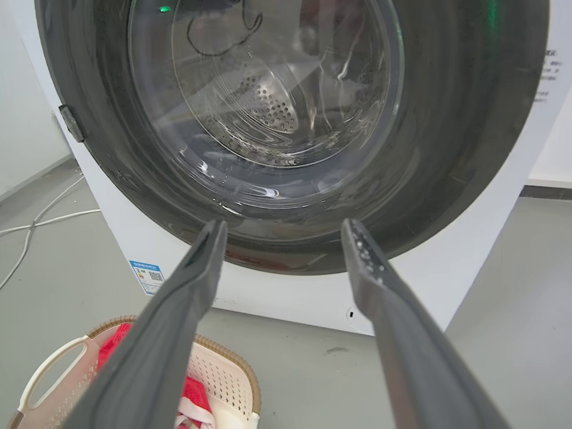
camera depth of the surface at (x=326, y=329) (mm): 633
the surface at (x=151, y=269) depth (mm): 590
distance from camera to the surface at (x=239, y=363) (mm): 409
the surface at (x=450, y=251) depth value (mm): 413
sensor-to-surface at (x=161, y=263) distance (mm): 568
